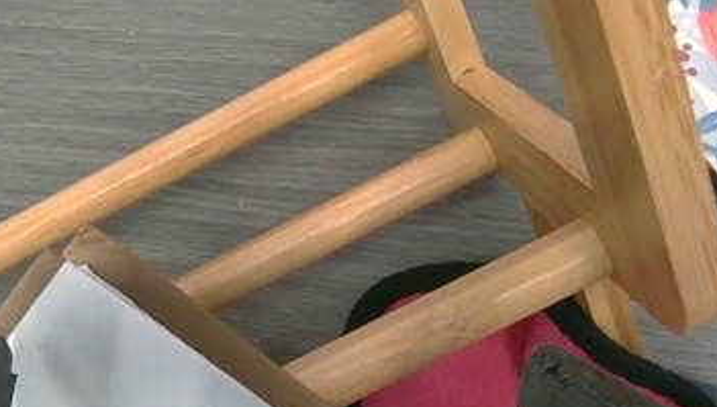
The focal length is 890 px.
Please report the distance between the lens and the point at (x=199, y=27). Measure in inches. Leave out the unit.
13.4
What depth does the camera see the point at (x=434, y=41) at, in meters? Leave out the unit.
0.274
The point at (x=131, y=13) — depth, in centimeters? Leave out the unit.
34.5
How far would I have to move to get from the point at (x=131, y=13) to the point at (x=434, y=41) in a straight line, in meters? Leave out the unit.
0.135
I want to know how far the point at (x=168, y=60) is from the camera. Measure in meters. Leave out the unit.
0.337
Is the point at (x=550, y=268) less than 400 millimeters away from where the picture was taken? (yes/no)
Yes.
